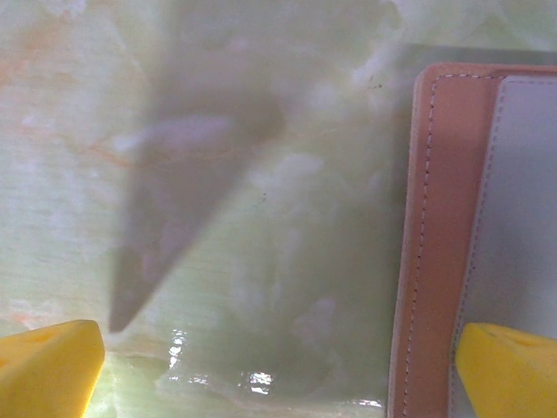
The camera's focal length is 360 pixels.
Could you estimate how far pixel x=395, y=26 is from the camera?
Approximately 8.8 centimeters.

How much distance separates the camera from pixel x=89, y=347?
Approximately 8.6 centimeters.

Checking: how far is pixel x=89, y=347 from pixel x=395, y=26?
Approximately 10.8 centimeters.

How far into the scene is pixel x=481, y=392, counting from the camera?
Approximately 8.3 centimeters.

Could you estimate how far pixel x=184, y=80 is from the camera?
Approximately 9.0 centimeters.

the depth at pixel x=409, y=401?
Approximately 9.8 centimeters.

